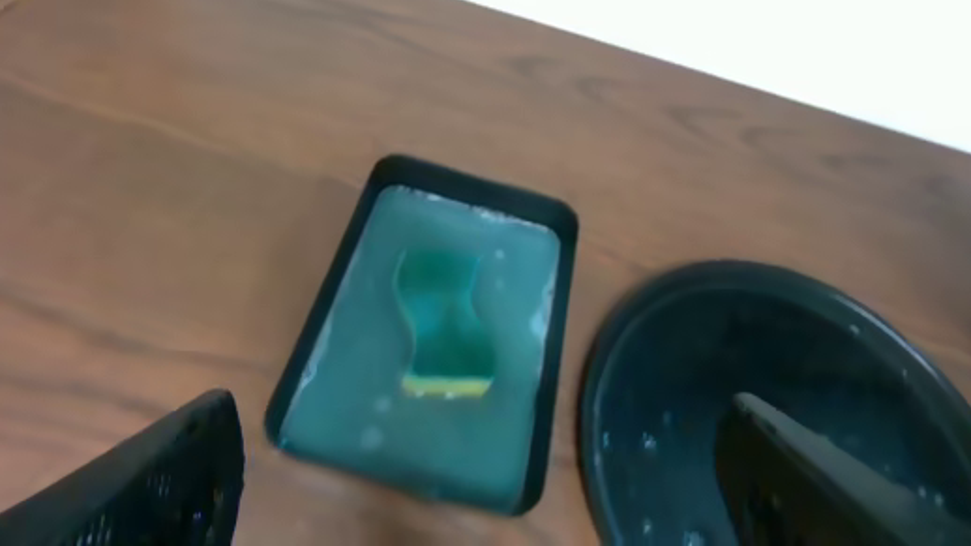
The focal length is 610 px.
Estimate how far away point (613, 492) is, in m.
0.429
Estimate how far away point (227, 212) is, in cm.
52.3
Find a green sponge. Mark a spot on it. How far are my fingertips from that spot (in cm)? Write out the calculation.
Where the fingertips would meet: at (475, 424), depth ≈ 9.5 cm
Green sponge: at (452, 361), depth ≈ 44.5 cm
Forward = object depth - fingertip depth = 44.5 - 9.5 = 35.0 cm
Right of the fingertips ≈ -2.0 cm
Down from the fingertips ≈ 7.7 cm
Straight-line distance = √(forward² + right² + down²) = √(35.0² + (-2.0)² + 7.7²) = 35.9 cm
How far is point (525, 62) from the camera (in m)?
0.732
